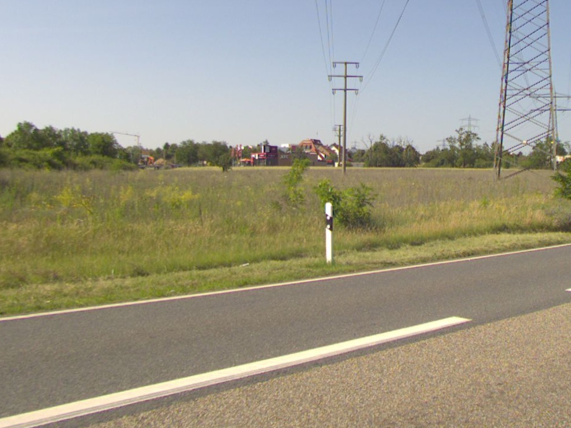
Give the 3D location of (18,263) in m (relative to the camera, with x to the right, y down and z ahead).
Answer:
(-4.30, 0.76, 10.64)

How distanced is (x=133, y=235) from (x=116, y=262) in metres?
3.45

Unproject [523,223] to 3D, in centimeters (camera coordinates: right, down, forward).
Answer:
(754, 30, 1881)

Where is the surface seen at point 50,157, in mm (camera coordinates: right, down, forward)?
(-27252, -6556, 75674)

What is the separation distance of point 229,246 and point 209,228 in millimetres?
1717

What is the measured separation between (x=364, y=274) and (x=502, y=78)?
5740 cm

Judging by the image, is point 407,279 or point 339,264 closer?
point 407,279

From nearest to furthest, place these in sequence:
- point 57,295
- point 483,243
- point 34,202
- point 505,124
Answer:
1. point 57,295
2. point 483,243
3. point 34,202
4. point 505,124

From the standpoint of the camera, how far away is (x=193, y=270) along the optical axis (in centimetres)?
1072

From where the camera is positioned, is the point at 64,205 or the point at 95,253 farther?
the point at 64,205

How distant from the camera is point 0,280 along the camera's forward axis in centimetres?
944

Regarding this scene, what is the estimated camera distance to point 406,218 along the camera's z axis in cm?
1878

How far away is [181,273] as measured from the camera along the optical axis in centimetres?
1051

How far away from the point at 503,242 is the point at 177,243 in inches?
296

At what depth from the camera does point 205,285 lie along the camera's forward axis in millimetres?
9225

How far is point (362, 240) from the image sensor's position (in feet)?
46.0

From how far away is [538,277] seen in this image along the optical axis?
31.7 feet

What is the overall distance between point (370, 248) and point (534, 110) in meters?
53.1

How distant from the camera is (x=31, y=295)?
8.19 metres

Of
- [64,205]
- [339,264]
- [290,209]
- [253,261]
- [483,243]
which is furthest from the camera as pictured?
[64,205]

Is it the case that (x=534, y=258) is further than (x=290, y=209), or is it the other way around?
(x=290, y=209)

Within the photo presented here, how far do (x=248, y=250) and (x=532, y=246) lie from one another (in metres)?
7.11

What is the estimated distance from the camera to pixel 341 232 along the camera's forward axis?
1587 centimetres
